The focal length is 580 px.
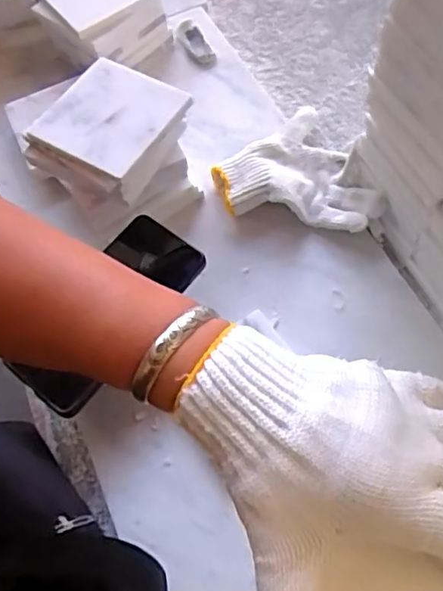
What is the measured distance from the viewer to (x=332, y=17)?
683 millimetres

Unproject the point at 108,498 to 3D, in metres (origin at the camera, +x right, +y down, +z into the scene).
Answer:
(-0.086, 0.153, 0.478)

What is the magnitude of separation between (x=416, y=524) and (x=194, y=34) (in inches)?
23.50

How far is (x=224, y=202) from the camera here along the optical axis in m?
0.555

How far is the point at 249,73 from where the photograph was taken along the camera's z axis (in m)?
0.639

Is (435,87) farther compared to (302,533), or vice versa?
(435,87)

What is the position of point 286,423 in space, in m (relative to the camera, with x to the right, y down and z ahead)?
(0.028, 0.054, 0.256)

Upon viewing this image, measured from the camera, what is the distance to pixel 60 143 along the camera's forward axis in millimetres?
469

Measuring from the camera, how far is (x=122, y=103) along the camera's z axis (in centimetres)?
48.0

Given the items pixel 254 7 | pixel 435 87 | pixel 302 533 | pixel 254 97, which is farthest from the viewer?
pixel 254 7

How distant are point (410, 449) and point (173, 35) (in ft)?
1.865

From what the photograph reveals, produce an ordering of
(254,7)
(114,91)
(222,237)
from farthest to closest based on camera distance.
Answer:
(254,7)
(222,237)
(114,91)

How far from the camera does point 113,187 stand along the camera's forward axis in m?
0.463

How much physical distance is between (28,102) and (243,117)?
23.2cm

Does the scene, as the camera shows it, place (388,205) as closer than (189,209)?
Yes

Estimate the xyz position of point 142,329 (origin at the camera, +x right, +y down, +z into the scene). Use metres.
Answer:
(-0.037, 0.015, 0.279)

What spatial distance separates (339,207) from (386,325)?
0.121 meters

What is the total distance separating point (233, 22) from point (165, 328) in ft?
1.812

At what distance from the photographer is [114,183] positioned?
18.04 inches

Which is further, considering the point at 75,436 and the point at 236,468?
the point at 75,436

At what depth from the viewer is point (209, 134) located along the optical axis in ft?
1.986

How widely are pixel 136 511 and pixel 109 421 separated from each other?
0.238ft

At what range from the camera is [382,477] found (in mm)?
246
